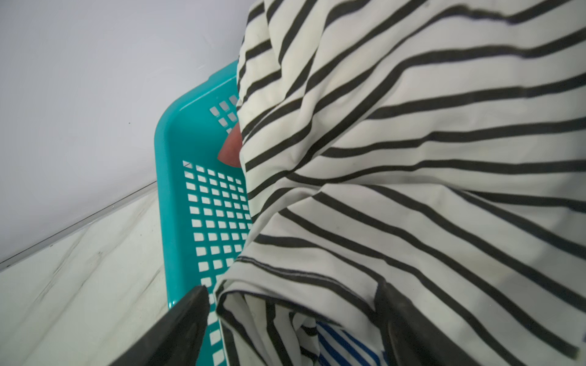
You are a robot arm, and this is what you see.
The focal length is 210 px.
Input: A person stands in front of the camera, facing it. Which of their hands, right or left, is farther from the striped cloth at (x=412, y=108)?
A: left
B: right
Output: B
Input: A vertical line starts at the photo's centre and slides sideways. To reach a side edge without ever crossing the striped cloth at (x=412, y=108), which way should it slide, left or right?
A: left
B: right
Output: A
